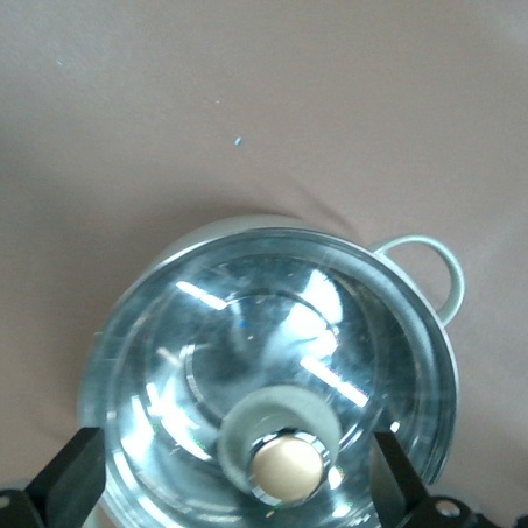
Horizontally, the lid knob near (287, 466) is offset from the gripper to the right.
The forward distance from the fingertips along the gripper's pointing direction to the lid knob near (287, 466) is 5 centimetres.
